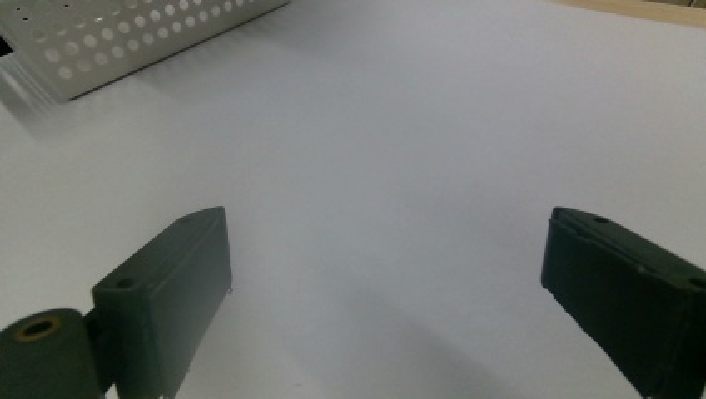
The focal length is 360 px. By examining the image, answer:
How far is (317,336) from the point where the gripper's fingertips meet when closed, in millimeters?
67

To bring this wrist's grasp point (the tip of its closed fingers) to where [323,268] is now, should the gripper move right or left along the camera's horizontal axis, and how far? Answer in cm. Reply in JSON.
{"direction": "left", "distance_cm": 2.2}

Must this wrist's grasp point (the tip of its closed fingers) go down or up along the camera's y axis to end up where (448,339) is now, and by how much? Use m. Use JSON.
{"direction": "down", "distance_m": 0.048}

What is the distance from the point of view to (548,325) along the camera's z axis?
145 mm

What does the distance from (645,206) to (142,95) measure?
0.363m

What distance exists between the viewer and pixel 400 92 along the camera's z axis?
0.270 meters

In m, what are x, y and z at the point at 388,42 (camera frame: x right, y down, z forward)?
(0.034, -0.144, 0.327)

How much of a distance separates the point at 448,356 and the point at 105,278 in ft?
0.401

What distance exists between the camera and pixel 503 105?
247 mm

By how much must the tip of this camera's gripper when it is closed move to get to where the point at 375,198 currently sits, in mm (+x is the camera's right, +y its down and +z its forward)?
(4, -9, 89)

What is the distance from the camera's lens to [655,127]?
217 mm

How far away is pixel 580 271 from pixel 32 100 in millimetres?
430

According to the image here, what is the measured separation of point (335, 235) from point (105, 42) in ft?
0.926

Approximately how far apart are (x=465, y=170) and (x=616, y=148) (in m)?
0.089

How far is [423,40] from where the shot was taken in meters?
0.323

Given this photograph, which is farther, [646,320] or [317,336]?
[317,336]

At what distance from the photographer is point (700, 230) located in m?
0.166

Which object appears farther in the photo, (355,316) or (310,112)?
(310,112)

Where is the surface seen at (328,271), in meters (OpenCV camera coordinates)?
(-0.011, 0.034, 0.172)

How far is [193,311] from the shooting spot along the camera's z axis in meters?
0.077

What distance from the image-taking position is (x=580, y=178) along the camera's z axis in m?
0.195

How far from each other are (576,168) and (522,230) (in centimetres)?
5.8

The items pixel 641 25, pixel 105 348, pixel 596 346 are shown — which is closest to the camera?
pixel 105 348

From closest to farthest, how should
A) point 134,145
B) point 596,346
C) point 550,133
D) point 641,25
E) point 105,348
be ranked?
point 105,348 < point 596,346 < point 550,133 < point 134,145 < point 641,25

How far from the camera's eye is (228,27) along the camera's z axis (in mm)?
378

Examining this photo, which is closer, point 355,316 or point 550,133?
point 355,316

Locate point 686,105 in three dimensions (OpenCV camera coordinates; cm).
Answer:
(21.2, -6.0, 22.7)
